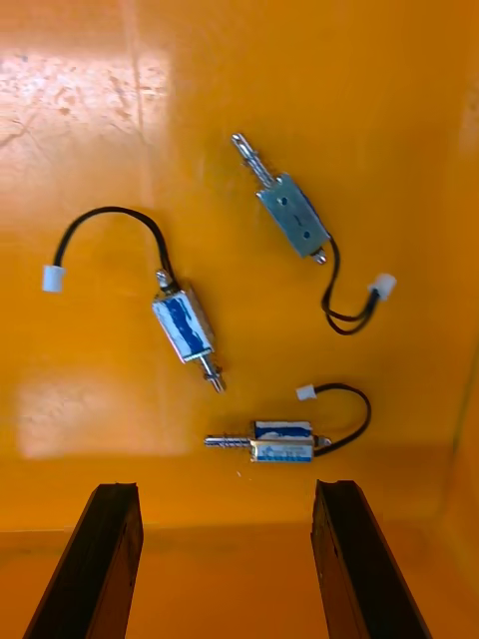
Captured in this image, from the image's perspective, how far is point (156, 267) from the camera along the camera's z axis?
167 millimetres

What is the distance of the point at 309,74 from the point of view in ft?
0.472

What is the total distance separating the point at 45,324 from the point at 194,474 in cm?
10.8

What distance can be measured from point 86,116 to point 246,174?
0.064 meters

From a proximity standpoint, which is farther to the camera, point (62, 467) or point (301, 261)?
point (62, 467)

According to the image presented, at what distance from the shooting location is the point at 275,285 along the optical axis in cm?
17.2

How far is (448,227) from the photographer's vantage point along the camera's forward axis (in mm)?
165

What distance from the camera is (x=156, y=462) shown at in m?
0.204

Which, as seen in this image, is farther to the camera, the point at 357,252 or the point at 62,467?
the point at 62,467

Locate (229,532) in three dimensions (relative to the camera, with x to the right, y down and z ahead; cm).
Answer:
(-0.1, 12.6, 22.0)

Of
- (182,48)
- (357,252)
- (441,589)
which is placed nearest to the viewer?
(182,48)

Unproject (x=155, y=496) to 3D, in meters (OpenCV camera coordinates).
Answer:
(-0.041, 0.102, 0.212)

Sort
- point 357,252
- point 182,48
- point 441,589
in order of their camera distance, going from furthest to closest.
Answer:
1. point 441,589
2. point 357,252
3. point 182,48

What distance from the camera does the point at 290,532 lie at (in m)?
0.219

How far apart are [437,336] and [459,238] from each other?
0.046 m

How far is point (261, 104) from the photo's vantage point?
147 mm

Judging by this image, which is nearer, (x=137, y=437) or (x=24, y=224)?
(x=24, y=224)

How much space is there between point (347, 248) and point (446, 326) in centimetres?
6.3

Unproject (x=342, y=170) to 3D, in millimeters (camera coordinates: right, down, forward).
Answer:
(45, -56, 156)

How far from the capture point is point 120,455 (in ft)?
0.662

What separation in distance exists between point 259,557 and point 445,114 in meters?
0.226

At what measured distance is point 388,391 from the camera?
0.632 ft

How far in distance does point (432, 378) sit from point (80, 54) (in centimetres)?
20.5
